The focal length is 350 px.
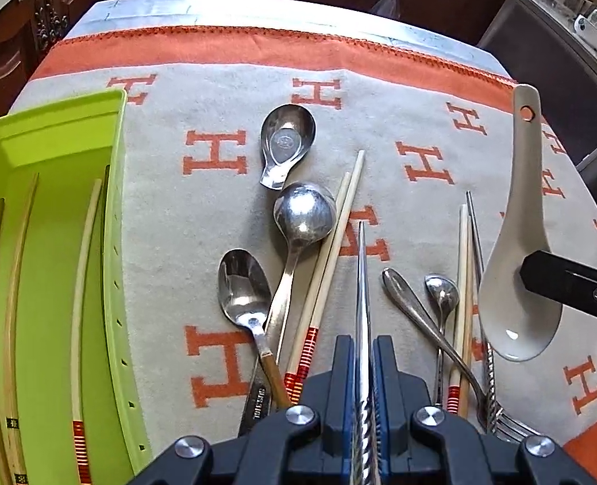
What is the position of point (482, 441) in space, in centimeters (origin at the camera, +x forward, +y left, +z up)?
(6.2, -4.0, -4.5)

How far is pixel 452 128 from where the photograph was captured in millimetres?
327

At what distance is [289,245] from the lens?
0.206 m

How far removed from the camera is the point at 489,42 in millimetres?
855

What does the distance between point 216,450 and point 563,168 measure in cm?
47.8

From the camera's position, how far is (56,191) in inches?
8.06

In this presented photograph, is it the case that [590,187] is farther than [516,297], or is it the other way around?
[590,187]

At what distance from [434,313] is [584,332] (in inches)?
6.58

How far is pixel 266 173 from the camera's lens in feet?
0.799

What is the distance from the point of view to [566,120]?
623 millimetres

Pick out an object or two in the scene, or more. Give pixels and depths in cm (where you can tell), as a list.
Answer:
- twisted metal chopstick (361,283)
- orange-and-cream h-pattern cloth (415,99): 33.8 cm
- bench (144,7): 36.2 cm
- white ceramic spoon (515,283): 13.6 cm

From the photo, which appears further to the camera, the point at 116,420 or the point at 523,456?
the point at 116,420

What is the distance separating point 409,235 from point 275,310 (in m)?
0.113

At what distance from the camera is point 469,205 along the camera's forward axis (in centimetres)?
27.3

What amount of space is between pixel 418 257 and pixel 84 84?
0.332m

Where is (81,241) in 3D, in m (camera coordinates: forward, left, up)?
(0.193, 0.138, 0.003)

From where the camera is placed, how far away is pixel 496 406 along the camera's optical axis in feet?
0.600

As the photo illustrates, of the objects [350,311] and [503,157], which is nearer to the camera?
[350,311]
